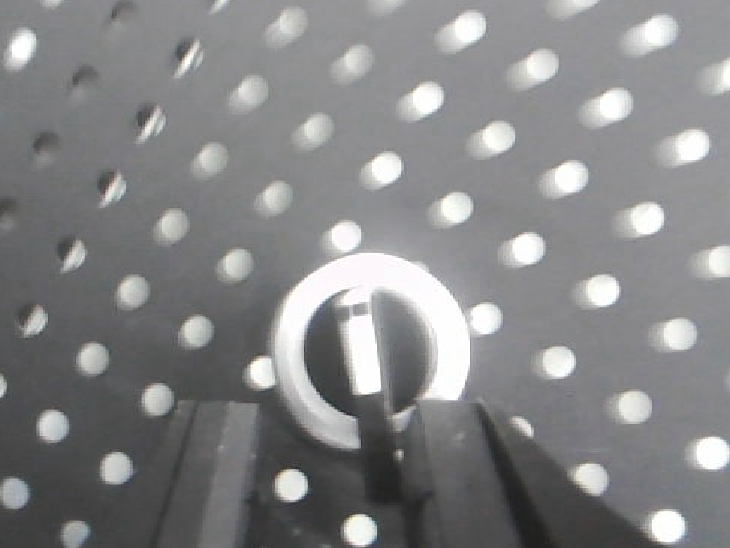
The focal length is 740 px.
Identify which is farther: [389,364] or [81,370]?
[81,370]

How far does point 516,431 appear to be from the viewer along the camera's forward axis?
0.102m

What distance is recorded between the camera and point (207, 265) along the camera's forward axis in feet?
0.537

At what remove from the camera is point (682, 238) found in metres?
0.158

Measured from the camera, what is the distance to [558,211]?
0.159m

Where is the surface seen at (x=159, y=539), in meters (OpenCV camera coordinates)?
(-0.023, 0.030, 0.083)

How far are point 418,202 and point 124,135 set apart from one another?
0.068 metres

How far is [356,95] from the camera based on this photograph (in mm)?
162

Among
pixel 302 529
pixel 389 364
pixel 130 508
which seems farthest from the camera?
pixel 302 529

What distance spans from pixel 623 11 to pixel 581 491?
11.3 centimetres

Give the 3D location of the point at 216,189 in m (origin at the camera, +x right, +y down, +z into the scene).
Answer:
(-0.033, -0.019, 0.164)

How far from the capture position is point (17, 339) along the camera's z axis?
164mm

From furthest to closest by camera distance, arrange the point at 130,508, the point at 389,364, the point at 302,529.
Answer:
the point at 302,529 > the point at 389,364 > the point at 130,508

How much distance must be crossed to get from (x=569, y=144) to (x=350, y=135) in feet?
0.153

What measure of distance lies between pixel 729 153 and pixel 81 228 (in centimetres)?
14.1

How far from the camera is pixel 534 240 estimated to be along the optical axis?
15.9 centimetres

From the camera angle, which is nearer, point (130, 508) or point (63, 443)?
point (130, 508)

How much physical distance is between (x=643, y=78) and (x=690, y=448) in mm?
77

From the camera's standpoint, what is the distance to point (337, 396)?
0.146 m

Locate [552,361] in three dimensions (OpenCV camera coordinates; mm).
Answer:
(39, 18, 159)

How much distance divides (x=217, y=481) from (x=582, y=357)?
91mm

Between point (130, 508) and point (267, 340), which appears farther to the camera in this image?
point (267, 340)

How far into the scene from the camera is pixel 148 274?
16.4 cm
